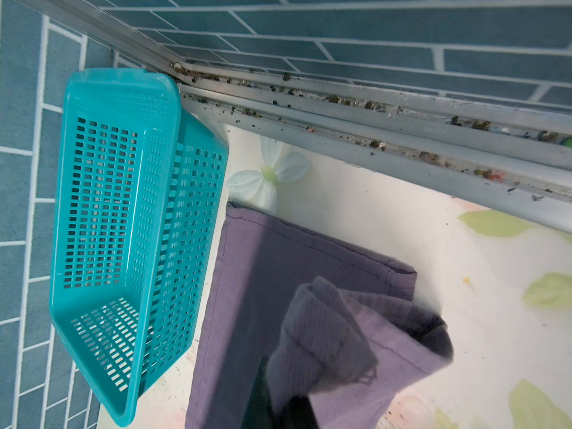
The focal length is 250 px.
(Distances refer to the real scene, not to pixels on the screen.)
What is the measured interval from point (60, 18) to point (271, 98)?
275 mm

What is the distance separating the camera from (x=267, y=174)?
0.964 ft

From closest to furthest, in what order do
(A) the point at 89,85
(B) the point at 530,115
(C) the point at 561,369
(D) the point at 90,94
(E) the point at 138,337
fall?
1. (C) the point at 561,369
2. (B) the point at 530,115
3. (E) the point at 138,337
4. (A) the point at 89,85
5. (D) the point at 90,94

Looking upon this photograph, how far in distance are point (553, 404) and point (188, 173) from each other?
0.335 meters

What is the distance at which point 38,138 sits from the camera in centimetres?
33.2

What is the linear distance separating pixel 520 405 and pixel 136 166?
1.713 ft

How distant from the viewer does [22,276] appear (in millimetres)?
363

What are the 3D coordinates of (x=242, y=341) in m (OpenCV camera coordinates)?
(-0.055, 0.151, 0.310)

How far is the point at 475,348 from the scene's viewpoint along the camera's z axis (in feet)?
0.637

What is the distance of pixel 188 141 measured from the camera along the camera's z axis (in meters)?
0.249

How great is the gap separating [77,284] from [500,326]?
21.27 inches

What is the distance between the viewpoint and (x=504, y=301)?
0.187 metres

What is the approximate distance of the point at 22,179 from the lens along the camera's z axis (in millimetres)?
331

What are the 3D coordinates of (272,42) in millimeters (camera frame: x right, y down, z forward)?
(-13, -155, 247)

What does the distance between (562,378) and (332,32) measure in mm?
274

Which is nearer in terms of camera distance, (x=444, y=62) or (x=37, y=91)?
(x=444, y=62)

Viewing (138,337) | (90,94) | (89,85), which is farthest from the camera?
(90,94)

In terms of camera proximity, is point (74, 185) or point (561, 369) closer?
point (561, 369)

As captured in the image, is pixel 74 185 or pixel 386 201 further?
pixel 74 185

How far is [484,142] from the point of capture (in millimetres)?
232

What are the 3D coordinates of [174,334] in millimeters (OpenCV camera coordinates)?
(-144, 145, 311)

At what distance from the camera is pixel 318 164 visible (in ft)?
0.857

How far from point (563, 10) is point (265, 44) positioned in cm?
21.2
